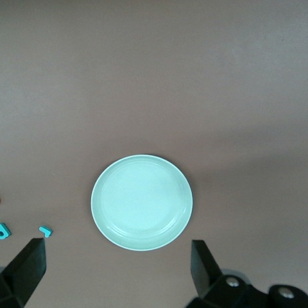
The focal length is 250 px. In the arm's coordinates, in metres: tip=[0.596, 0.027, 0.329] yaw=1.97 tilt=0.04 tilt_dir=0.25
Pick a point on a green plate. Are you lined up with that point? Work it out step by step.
Green plate: pixel (141, 202)
Going straight down, the gripper lands at: (130, 160)
Gap right in the image ~ 0.020 m
Gap up in the image ~ -0.090 m
Image right, in the arm's axes = (cos(yaw), sin(yaw)) = (cos(1.97), sin(1.97)) = (-0.389, 0.921)
Image up, in the arm's axes = (-sin(yaw), cos(yaw)) = (-0.921, -0.389)
Move = gap right * image right + gap up * image up = 0.020 * (-0.389, 0.921) + (-0.090) * (-0.921, -0.389) = (0.075, 0.053) m
New position = tip + move = (0.596, 0.027) + (0.075, 0.053) = (0.671, 0.080) m
Distance to move = sqrt(0.075**2 + 0.053**2) = 0.092 m
Lined up (within 0.02 m)? 0.092 >= 0.02, so no
